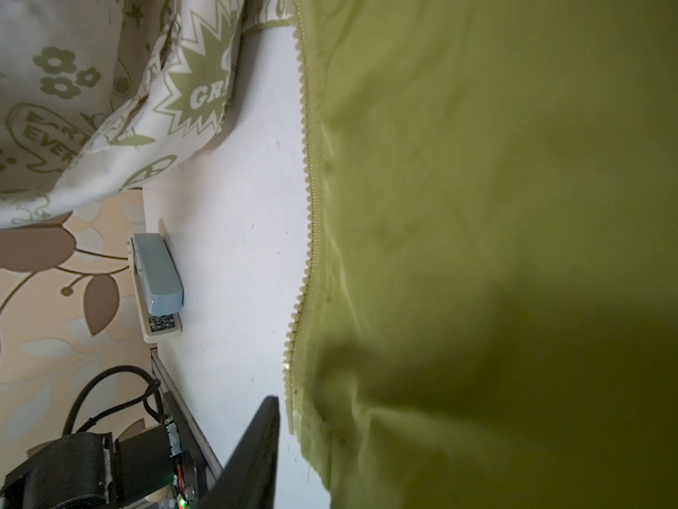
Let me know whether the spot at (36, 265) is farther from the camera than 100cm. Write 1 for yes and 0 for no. 0
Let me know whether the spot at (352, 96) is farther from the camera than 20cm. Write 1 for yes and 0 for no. 0
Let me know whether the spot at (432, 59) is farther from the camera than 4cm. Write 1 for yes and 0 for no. 1
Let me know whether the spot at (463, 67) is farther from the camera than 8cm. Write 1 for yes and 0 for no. 0
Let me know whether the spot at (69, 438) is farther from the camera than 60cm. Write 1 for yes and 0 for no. 0
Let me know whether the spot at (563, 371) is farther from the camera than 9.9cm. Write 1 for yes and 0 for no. 0
